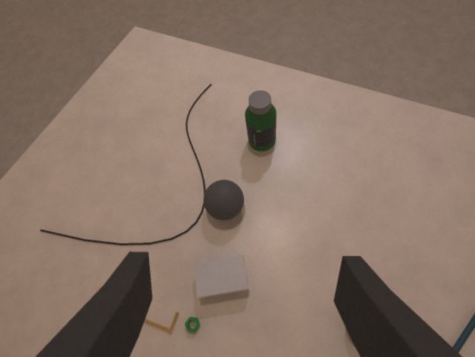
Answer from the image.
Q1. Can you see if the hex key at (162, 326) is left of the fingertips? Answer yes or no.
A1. yes

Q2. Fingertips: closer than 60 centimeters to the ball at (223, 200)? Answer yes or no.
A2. yes

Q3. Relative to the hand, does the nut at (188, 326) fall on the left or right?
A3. Hmm, left.

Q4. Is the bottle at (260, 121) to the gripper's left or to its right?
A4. The answer is right.

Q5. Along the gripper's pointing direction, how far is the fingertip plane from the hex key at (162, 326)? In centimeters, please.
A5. I'd say 17.0 centimeters.

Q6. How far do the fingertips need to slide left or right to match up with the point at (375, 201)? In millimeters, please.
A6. 197 millimeters to the right.

